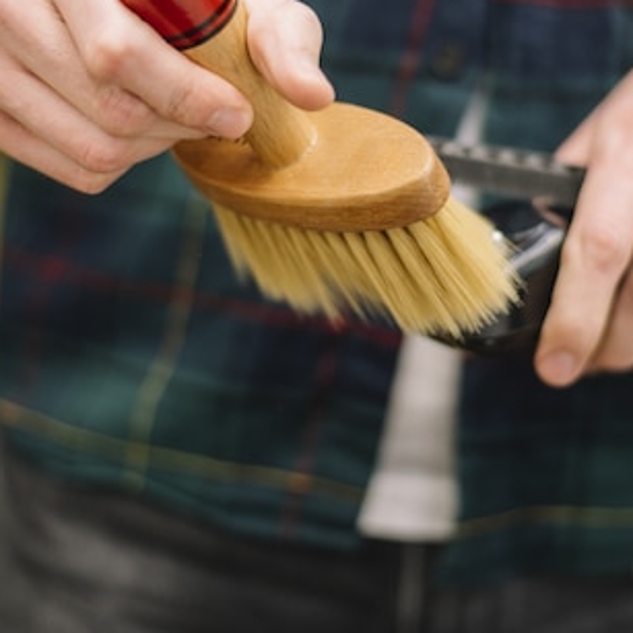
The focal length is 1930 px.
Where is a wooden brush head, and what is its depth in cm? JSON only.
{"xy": [326, 176], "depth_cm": 60.3}
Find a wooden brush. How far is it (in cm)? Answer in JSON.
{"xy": [316, 172], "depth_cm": 60.6}
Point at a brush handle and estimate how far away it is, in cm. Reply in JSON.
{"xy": [209, 29], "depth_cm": 54.7}
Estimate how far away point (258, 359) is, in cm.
80.1
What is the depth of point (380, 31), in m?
0.777
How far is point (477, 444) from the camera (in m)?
0.792
